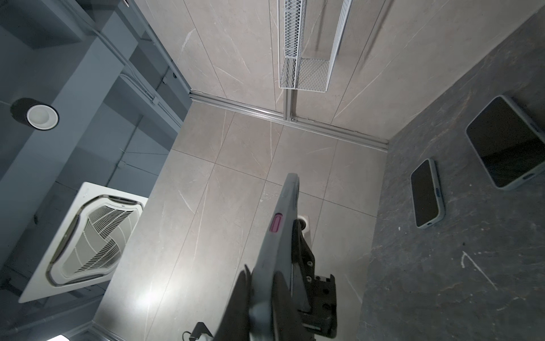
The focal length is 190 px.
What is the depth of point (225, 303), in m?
0.722
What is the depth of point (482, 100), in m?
0.366
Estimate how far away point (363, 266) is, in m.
0.704
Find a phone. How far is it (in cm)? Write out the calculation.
Position in the image: (428, 204)
Edge pixels: (423, 161), (431, 224)
Span in pixels = √((431 − 423)² + (224 − 161)²) = 64 px
Physical span ≈ 15.0 cm
Distance from the camera = focal length × physical span ÷ span in pixels = 190 × 15.0 ÷ 64 = 44.5 cm
